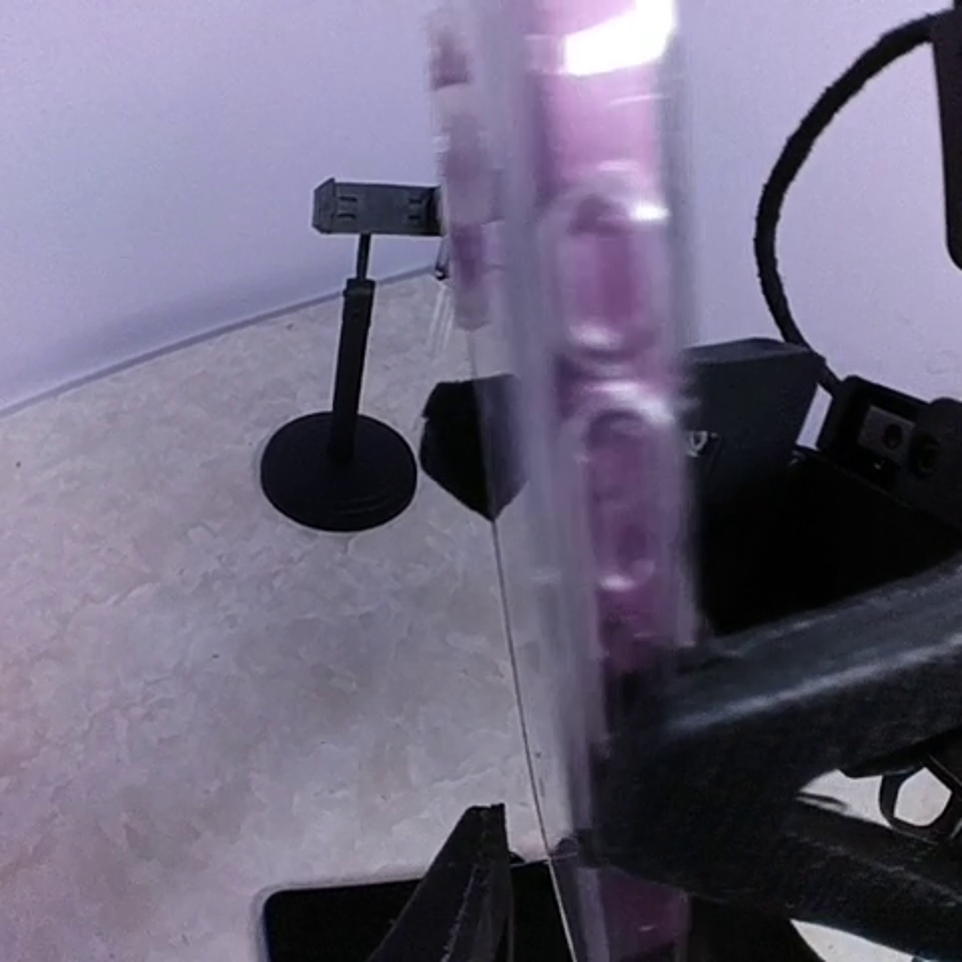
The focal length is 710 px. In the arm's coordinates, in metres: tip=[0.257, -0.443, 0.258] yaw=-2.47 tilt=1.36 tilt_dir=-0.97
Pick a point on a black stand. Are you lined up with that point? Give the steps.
Black stand: at (339, 469)
Going straight down, the gripper lands: below the picture
Offset right in the picture ≈ -0.104 m
Offset up in the picture ≈ 0.335 m
Picture right, in the arm's axes = (cos(yaw), sin(yaw)) = (cos(-2.47), sin(-2.47)) = (-0.783, -0.622)
Picture up, in the arm's axes = (-sin(yaw), cos(yaw)) = (0.622, -0.783)
Move = offset right × picture right + offset up × picture up = -0.104 × (-0.783, -0.622) + 0.335 × (0.622, -0.783) = (0.290, -0.198) m
New position = tip + move = (0.257, -0.443) + (0.290, -0.198) = (0.547, -0.641) m
Distance to move = √(0.290² + (-0.198)²) = 0.351 m
Lined up (within 0.02 m)? 0.351 ≥ 0.02, so no
